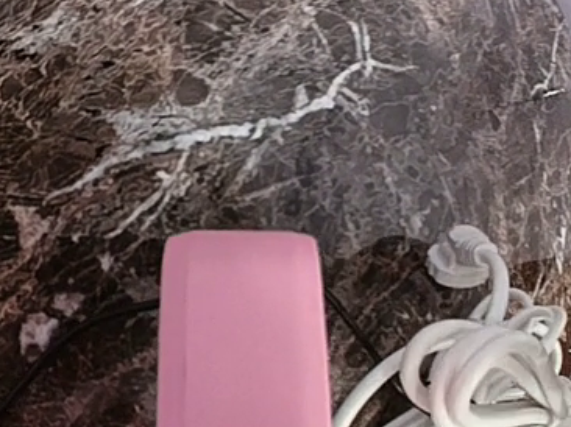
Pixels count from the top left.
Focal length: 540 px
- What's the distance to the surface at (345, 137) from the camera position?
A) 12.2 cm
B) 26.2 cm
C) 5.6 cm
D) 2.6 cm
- B
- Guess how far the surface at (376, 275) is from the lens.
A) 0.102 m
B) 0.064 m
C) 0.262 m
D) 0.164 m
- C
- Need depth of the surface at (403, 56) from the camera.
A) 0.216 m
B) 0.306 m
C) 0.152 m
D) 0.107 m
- B
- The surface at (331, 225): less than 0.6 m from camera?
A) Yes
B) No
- A
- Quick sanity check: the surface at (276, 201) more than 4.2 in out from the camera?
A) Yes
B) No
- A
